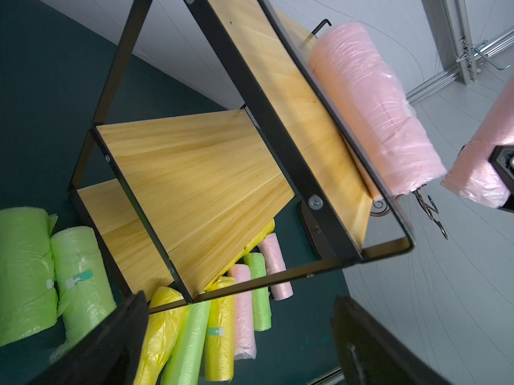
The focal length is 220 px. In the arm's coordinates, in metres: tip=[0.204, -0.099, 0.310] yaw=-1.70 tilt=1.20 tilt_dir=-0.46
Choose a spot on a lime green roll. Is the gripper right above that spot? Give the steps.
Lime green roll: at (22, 292)
Where the gripper would land: (94, 333)
Offset right in the image ≈ -0.088 m
Offset up in the image ≈ 0.031 m
Image right, in the arm's axes = (cos(yaw), sin(yaw)) = (cos(-1.70), sin(-1.70)) = (-0.129, -0.992)
Image up, in the arm's axes = (-sin(yaw), cos(yaw)) = (0.992, -0.129)
Move = offset right × image right + offset up × image up = -0.088 × (-0.129, -0.992) + 0.031 × (0.992, -0.129) = (0.042, 0.083) m
Target = tip + move = (0.204, -0.099) + (0.042, 0.083) = (0.246, -0.016) m
Length of the move = √(0.042² + 0.083²) = 0.093 m
Lined up (within 0.02 m)? 0.093 ≥ 0.02, so no
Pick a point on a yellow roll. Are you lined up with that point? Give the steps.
Yellow roll: at (165, 322)
Where the gripper would land: (94, 333)
Offset right in the image ≈ 0.075 m
Offset up in the image ≈ 0.012 m
Image right, in the arm's axes = (cos(yaw), sin(yaw)) = (cos(-1.70), sin(-1.70)) = (-0.129, -0.992)
Image up, in the arm's axes = (-sin(yaw), cos(yaw)) = (0.992, -0.129)
Move = offset right × image right + offset up × image up = 0.075 × (-0.129, -0.992) + 0.012 × (0.992, -0.129) = (0.002, -0.076) m
Target = tip + move = (0.204, -0.099) + (0.002, -0.076) = (0.206, -0.175) m
Length of the move = √(0.002² + (-0.076)²) = 0.076 m
Lined up (within 0.02 m)? 0.076 ≥ 0.02, so no
